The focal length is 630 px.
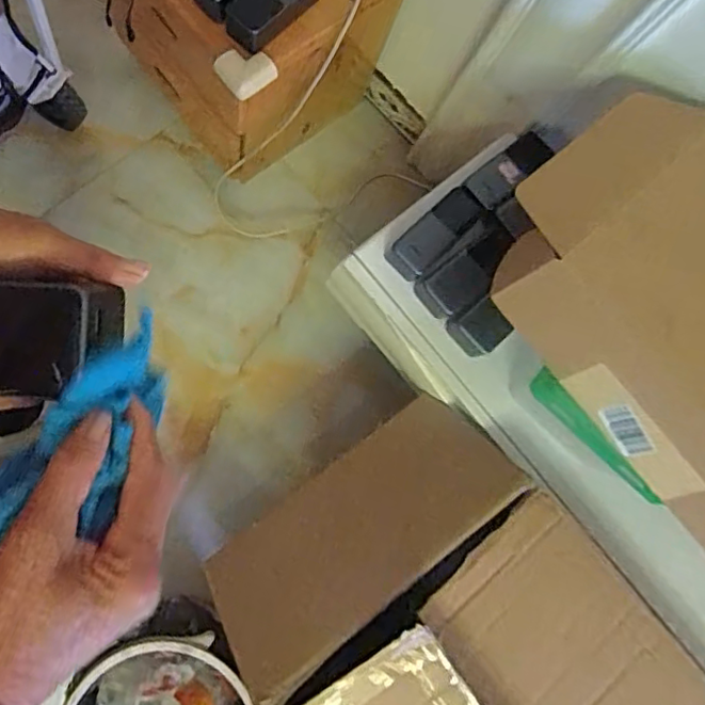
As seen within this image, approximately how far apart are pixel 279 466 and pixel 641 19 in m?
0.827

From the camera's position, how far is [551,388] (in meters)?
0.730

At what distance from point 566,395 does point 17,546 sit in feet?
1.907

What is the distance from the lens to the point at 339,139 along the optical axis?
4.028 feet

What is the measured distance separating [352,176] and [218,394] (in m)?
0.490

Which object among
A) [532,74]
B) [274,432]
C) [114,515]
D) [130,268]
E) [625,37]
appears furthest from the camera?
[274,432]

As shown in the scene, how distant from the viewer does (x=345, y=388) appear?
112.4 centimetres

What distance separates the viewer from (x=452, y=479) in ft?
2.755

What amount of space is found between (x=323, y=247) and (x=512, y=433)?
48.2cm

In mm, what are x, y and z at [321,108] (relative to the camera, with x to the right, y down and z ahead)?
(-60, -471, 1140)

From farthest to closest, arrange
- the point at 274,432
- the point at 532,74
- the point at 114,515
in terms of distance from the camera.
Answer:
the point at 274,432
the point at 532,74
the point at 114,515

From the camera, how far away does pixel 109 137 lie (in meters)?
1.150

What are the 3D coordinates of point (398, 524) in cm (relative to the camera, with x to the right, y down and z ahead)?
(4.4, 19.3, 83.6)

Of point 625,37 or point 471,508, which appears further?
point 471,508

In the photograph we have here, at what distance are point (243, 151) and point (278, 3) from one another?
12.48 inches

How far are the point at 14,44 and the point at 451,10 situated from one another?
0.793 meters

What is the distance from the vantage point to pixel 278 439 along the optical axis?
1.116 m

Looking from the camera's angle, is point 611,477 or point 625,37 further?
point 611,477

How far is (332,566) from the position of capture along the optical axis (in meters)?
0.835

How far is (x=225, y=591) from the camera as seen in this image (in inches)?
33.35

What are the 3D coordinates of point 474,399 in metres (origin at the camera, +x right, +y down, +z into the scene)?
(0.148, 0.049, 0.886)

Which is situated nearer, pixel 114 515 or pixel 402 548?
pixel 114 515

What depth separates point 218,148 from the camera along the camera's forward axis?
1.011 metres
